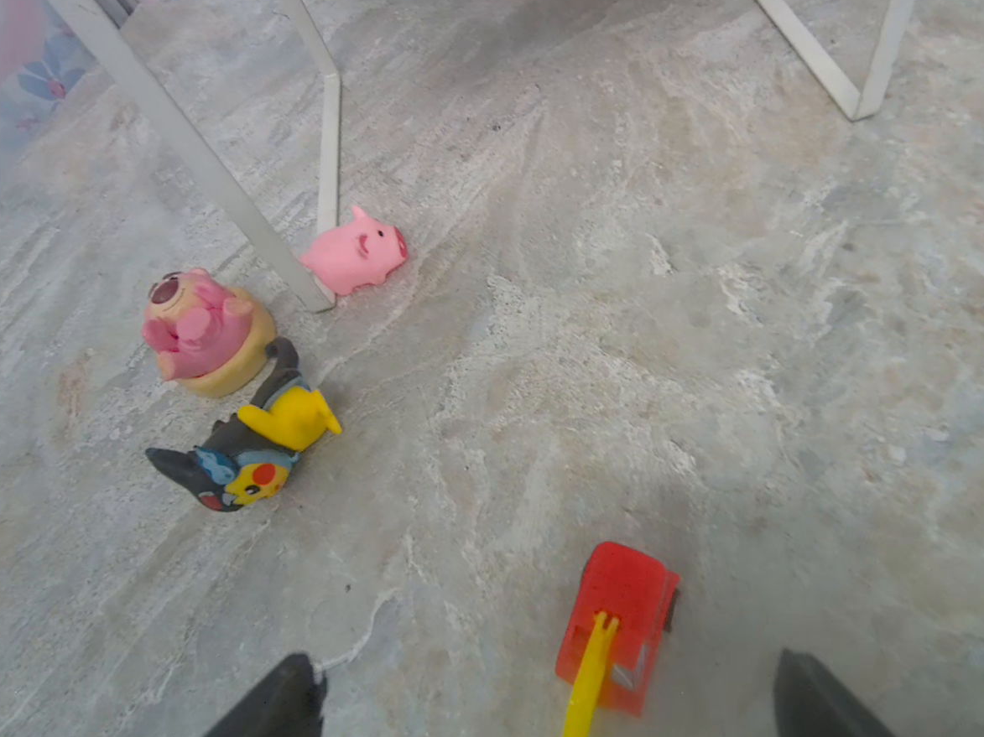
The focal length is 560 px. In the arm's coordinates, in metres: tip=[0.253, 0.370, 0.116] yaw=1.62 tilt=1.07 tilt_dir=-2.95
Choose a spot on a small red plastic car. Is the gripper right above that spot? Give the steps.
Small red plastic car: pixel (627, 584)
Where the gripper would land: (616, 715)
Offset right in the picture ≈ 0.009 m
Offset up in the picture ≈ 0.032 m
Picture right, in the arm's axes = (cos(yaw), sin(yaw)) = (cos(1.62), sin(1.62)) = (-0.049, 0.999)
Picture up, in the arm's axes = (-sin(yaw), cos(yaw)) = (-0.999, -0.049)
Move = offset right × picture right + offset up × picture up = 0.009 × (-0.049, 0.999) + 0.032 × (-0.999, -0.049) = (-0.032, 0.007) m
New position = tip + move = (0.253, 0.370) + (-0.032, 0.007) = (0.221, 0.377) m
Distance to move = √((-0.032)² + 0.007²) = 0.033 m
Lined up (within 0.02 m)? 0.033 ≥ 0.02, so no
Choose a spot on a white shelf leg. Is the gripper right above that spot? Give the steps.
White shelf leg: pixel (118, 64)
Where the gripper would land: (616, 715)
Offset right in the picture ≈ -0.131 m
Offset up in the picture ≈ 0.167 m
Picture right, in the arm's axes = (cos(yaw), sin(yaw)) = (cos(1.62), sin(1.62)) = (-0.049, 0.999)
Picture up, in the arm's axes = (-sin(yaw), cos(yaw)) = (-0.999, -0.049)
Move = offset right × picture right + offset up × picture up = -0.131 × (-0.049, 0.999) + 0.167 × (-0.999, -0.049) = (-0.160, -0.139) m
New position = tip + move = (0.253, 0.370) + (-0.160, -0.139) = (0.093, 0.231) m
Distance to move = √((-0.160)² + (-0.139)²) = 0.212 m
Lined up (within 0.02 m)? 0.212 ≥ 0.02, so no
